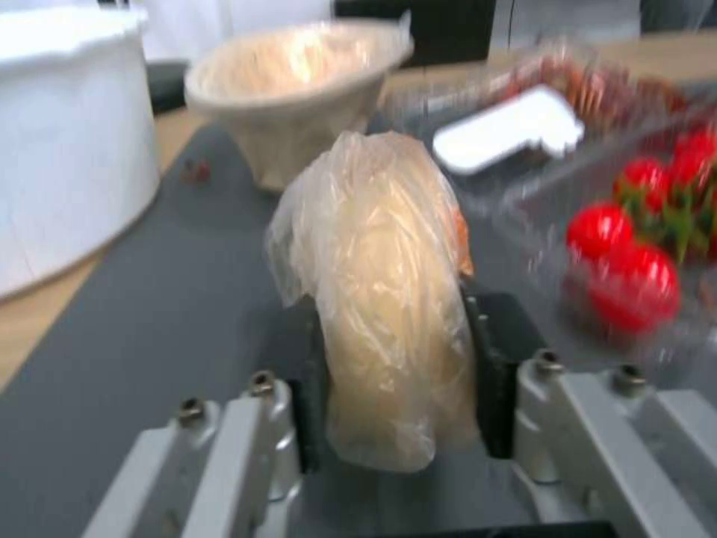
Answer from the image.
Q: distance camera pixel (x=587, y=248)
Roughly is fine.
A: approximately 7 in
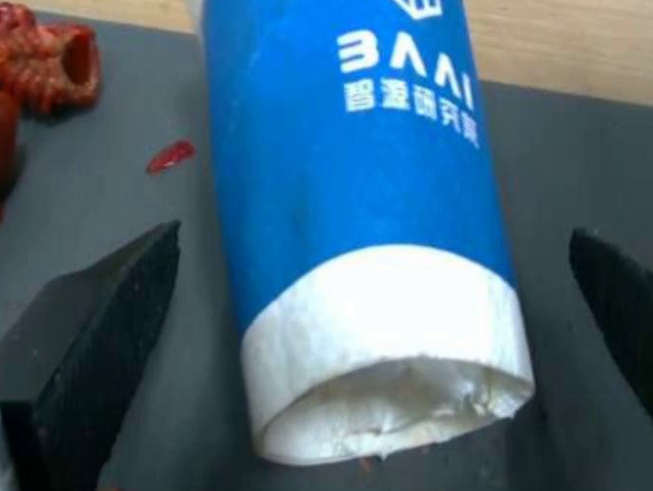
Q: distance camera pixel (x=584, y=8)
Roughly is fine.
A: approximately 10 in
